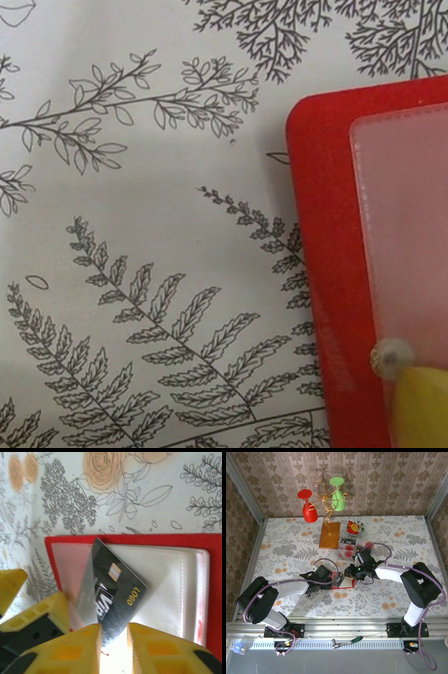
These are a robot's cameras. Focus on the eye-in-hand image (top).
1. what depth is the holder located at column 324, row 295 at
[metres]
0.096 m
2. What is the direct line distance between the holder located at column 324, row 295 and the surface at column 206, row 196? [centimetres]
3.1 cm
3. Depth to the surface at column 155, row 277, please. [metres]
0.100 m
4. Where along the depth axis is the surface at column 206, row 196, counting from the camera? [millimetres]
102 mm
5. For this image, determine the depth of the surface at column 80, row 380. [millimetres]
97 mm
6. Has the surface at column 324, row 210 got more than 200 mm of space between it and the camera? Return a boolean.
false
